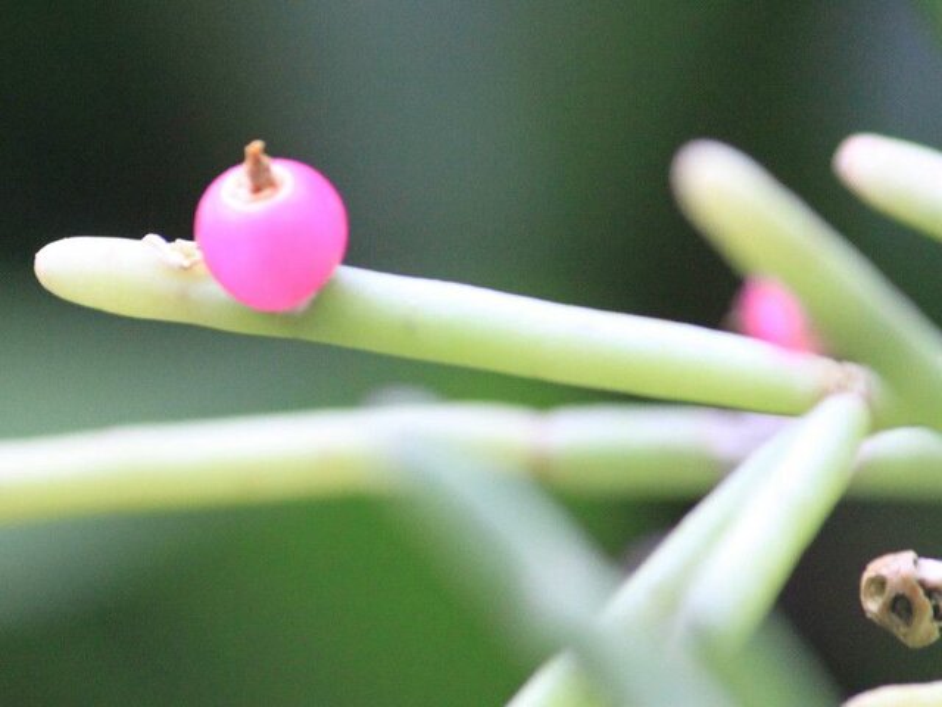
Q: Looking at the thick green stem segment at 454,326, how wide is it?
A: 3 millimetres
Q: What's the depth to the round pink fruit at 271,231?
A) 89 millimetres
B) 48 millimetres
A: A
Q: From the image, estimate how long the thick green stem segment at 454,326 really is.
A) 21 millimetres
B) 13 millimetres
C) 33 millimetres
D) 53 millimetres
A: C
